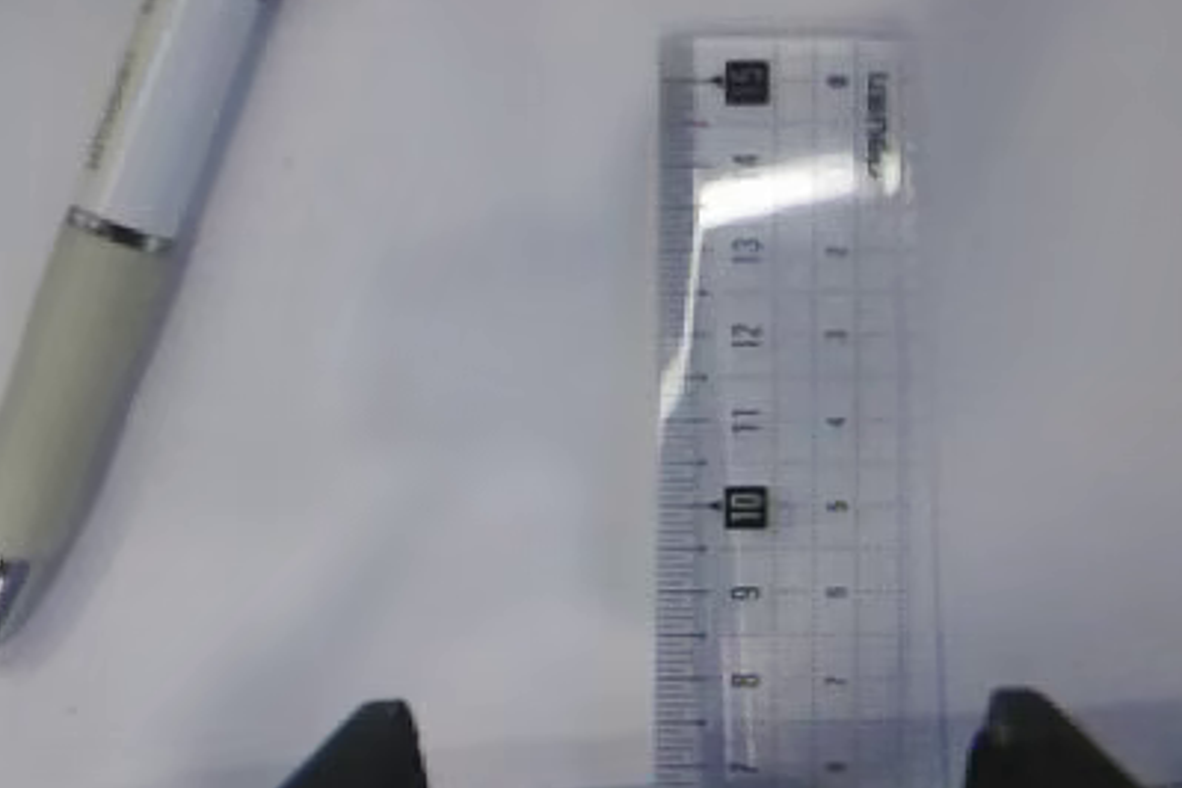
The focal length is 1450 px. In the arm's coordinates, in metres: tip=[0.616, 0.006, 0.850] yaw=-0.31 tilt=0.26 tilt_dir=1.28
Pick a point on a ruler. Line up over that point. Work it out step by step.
Ruler: at (801, 742)
Where the gripper would land: (678, 571)
Gap right in the image ≈ 0.015 m
Gap up in the image ≈ -0.020 m
Image right, in the arm's axes = (cos(yaw), sin(yaw)) = (cos(-0.31), sin(-0.31)) = (0.952, -0.305)
Image up, in the arm's axes = (-sin(yaw), cos(yaw)) = (0.305, 0.952)
Move = gap right * image right + gap up * image up = 0.015 * (0.952, -0.305) + (-0.020) * (0.305, 0.952) = (0.008, -0.024) m
New position = tip + move = (0.616, 0.006) + (0.008, -0.024) = (0.624, -0.018) m
Length of the move = sqrt(0.008^2 + (-0.024)^2) = 0.025 m
Lined up before the move (within 0.02 m)? 0.025 >= 0.02, so no
